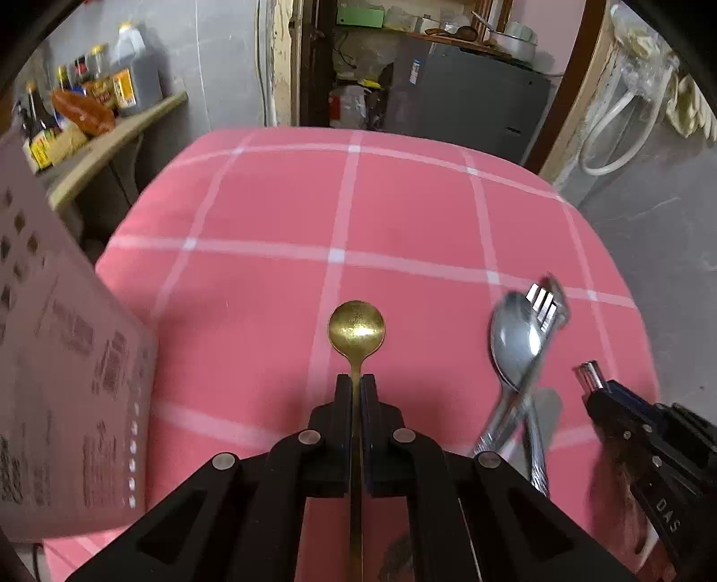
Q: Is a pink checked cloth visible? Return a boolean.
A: true
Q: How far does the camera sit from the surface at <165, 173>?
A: Maybe 19.5 centimeters.
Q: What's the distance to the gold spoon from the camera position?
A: It's 13.0 centimeters away.
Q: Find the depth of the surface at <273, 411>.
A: It's roughly 11.6 centimeters from the lens.
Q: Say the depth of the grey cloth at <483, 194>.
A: I can't tell, because I don't see any grey cloth.
